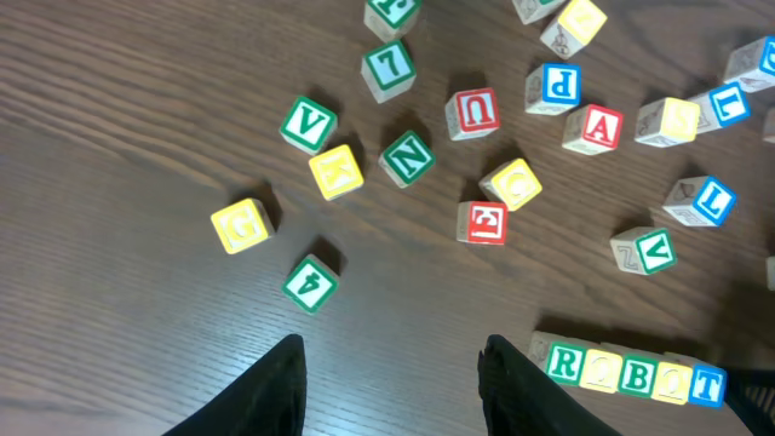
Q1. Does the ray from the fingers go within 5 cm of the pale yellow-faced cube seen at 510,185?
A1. no

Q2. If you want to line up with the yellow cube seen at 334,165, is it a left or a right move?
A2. left

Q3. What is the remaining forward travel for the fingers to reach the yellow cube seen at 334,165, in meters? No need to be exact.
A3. 0.19 m

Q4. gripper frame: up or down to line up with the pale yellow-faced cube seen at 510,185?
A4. down

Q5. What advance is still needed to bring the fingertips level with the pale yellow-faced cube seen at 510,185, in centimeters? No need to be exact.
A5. 20 cm

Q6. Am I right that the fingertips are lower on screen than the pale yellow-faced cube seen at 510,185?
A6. yes

